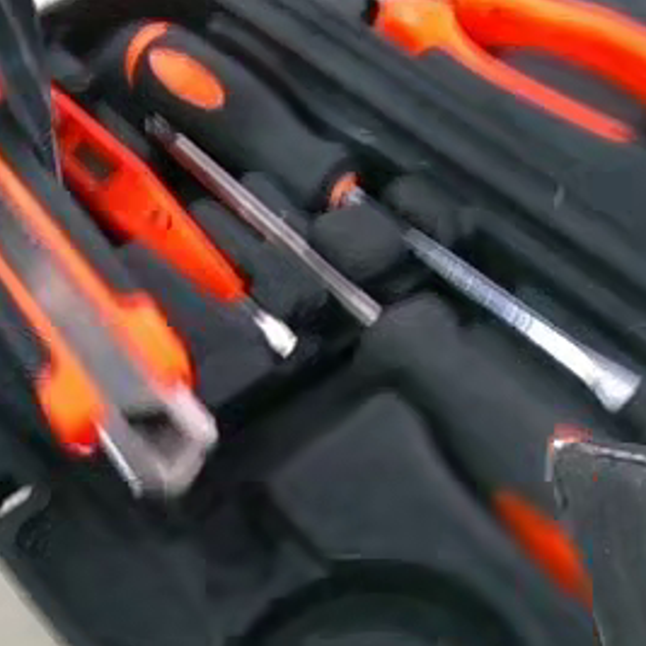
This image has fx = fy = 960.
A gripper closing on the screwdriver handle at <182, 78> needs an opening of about 2.4 centimeters.
